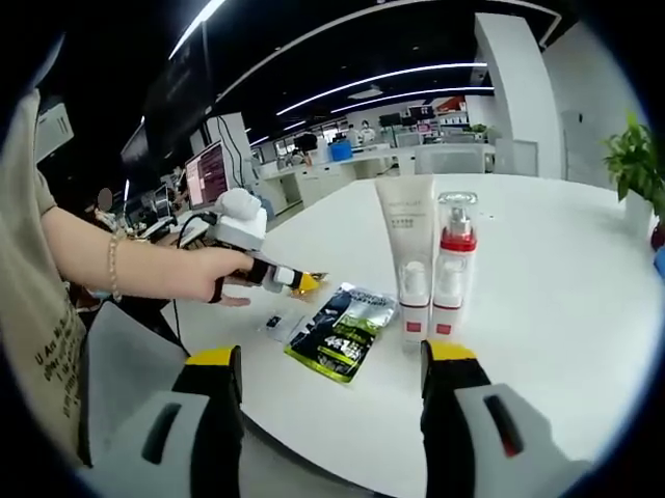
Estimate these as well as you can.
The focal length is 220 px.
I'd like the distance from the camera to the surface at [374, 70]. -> 3347 mm
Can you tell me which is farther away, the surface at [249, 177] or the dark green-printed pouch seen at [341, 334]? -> the surface at [249, 177]
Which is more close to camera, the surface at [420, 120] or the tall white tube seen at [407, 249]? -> the tall white tube seen at [407, 249]
